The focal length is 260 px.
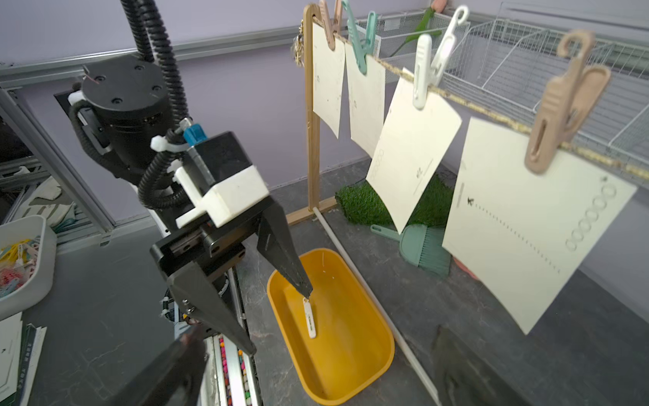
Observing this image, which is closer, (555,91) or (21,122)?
(555,91)

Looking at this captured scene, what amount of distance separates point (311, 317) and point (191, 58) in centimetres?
58.1

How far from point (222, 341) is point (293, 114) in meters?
0.555

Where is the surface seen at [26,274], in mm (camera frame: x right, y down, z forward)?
(-669, 149, 558)

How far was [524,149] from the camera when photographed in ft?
0.585

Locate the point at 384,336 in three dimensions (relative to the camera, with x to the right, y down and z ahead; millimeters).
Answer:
(103, 214, 457)

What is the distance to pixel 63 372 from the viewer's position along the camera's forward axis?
0.457 meters

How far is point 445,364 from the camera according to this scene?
88 mm

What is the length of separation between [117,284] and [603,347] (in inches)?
38.35

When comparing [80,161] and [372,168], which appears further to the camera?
[80,161]

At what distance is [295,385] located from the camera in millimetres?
447

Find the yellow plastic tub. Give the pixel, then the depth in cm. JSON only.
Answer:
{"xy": [348, 353], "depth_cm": 47.9}

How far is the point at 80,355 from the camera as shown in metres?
0.475

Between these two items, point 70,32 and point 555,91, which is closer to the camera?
point 555,91

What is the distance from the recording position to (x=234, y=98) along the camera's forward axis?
64.5 cm

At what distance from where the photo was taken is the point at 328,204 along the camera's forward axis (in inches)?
28.47

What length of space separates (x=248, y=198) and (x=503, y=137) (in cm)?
18.3

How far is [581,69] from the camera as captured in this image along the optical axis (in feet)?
0.432
